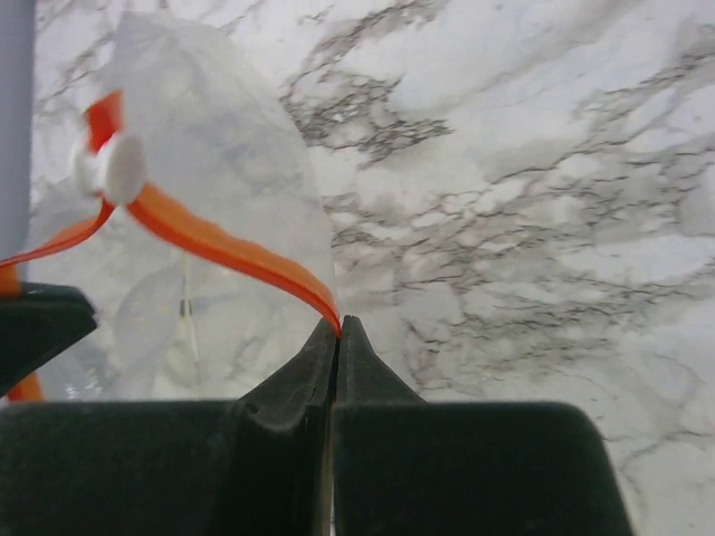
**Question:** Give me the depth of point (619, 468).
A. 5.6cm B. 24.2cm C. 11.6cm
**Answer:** B

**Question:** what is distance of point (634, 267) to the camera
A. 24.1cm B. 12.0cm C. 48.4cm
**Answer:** A

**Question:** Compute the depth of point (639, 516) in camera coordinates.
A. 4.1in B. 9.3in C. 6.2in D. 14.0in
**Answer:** B

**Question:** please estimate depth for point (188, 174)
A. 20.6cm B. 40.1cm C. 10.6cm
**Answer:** B

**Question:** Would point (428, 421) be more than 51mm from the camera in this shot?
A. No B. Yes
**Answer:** A

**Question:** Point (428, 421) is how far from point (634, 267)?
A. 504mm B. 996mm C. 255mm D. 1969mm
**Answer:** C

